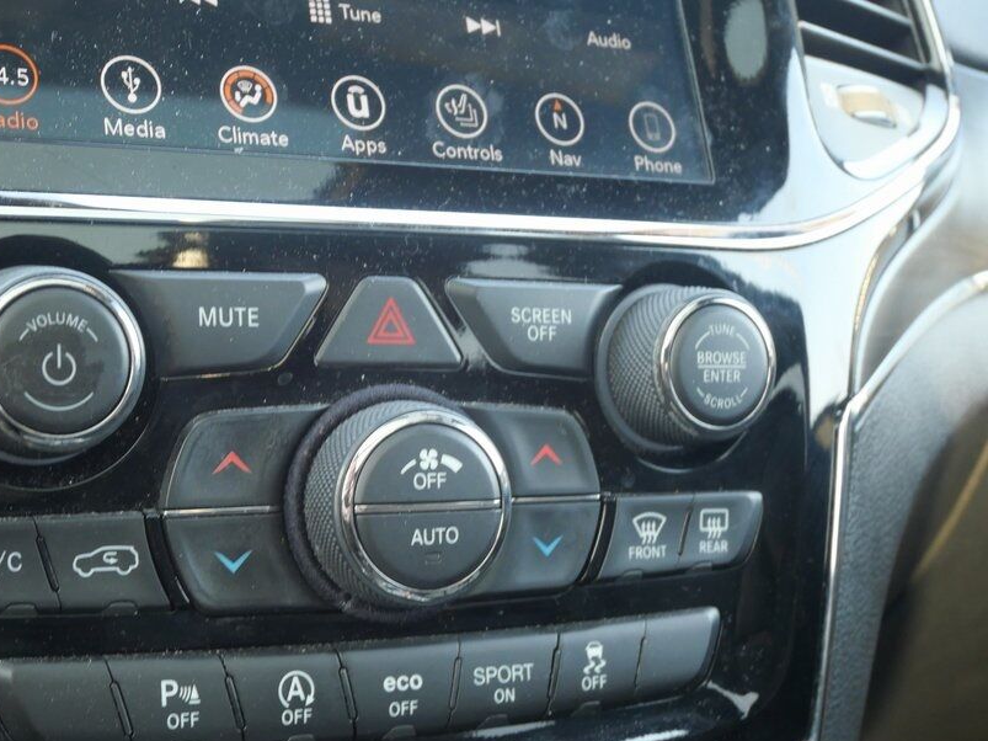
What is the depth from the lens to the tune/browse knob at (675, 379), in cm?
34.8
